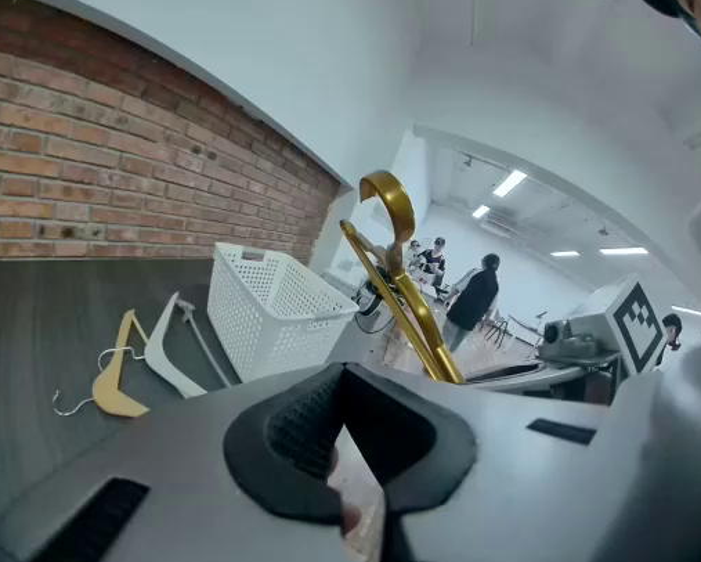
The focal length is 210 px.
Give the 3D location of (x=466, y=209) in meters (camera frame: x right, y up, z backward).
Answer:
(3.364, 1.991, -5.382)

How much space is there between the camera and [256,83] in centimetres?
50.5

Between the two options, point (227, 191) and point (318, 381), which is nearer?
point (318, 381)

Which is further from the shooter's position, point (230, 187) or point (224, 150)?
point (230, 187)

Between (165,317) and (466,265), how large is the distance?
6527 mm

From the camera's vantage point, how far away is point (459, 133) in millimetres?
1311

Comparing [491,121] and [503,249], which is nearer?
[491,121]

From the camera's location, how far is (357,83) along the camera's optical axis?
0.92 metres

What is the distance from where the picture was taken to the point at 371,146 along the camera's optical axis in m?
1.43

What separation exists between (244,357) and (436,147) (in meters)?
4.14

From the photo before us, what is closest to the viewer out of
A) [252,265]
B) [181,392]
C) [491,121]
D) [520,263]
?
[181,392]

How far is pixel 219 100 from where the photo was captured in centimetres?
52.5

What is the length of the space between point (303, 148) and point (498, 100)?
1698 mm

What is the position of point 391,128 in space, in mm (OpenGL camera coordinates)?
(352, 1232, -1424)

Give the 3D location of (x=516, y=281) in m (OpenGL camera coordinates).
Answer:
(4.709, -0.106, -5.113)

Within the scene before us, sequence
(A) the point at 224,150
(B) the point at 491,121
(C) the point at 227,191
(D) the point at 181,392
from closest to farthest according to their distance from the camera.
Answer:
(D) the point at 181,392, (A) the point at 224,150, (C) the point at 227,191, (B) the point at 491,121

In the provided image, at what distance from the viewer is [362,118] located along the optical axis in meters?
1.16

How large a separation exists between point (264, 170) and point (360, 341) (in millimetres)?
923

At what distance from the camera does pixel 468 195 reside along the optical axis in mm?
4778

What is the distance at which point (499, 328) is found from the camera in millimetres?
4734

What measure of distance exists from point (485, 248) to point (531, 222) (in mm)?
1450

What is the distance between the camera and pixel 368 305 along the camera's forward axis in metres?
1.41

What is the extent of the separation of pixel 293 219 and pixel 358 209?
0.60m
